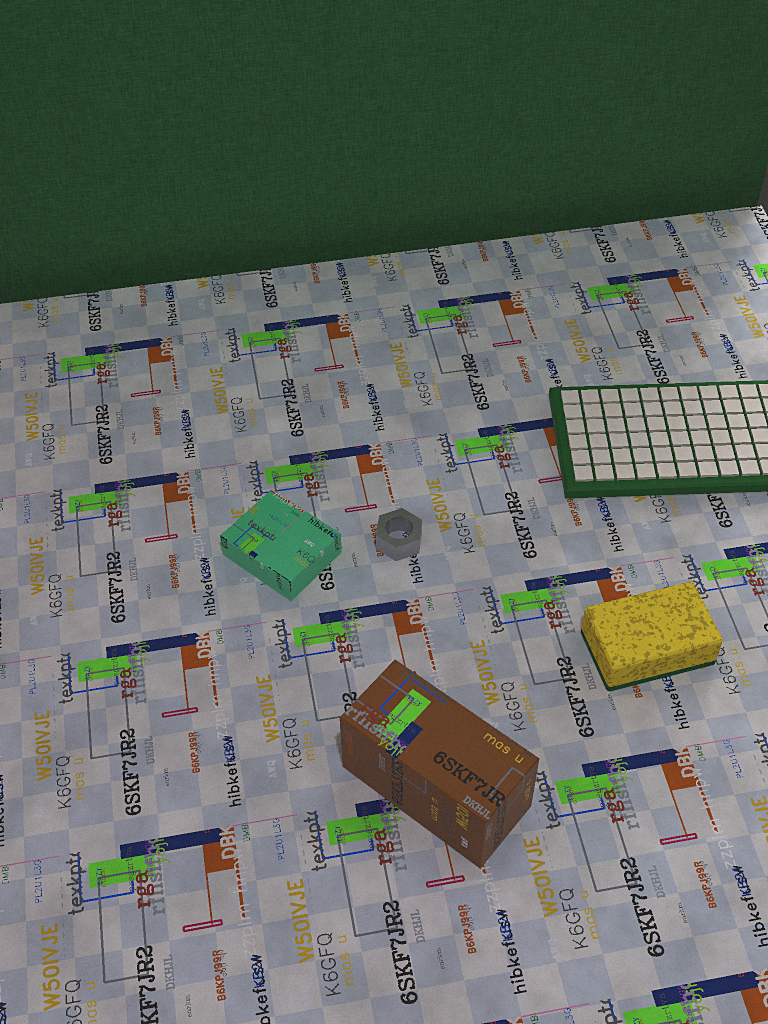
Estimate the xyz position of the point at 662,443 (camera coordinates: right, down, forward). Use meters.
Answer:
(0.258, -0.063, 1.253)

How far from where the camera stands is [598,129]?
1406 millimetres

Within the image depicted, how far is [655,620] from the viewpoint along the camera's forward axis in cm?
110.7

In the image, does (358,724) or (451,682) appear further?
(451,682)

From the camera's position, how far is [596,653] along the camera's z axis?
1.11 meters

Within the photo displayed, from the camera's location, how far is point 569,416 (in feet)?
4.18

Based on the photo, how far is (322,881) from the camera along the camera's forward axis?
3.309 feet

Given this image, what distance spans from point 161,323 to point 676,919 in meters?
0.77

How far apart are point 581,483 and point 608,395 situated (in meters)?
0.11

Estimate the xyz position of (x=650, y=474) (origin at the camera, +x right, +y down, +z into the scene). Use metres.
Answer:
(0.242, -0.034, 1.230)

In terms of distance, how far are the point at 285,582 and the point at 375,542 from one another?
3.95 inches

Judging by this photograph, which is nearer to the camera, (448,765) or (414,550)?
(448,765)

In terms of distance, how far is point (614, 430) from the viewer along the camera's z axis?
1.26 metres

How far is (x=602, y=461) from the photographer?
1.24 metres

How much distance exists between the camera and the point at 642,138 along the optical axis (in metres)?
1.43

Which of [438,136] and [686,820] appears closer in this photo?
[686,820]

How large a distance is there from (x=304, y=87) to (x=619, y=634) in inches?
23.97

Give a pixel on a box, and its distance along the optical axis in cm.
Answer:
(281, 544), 116.9 cm
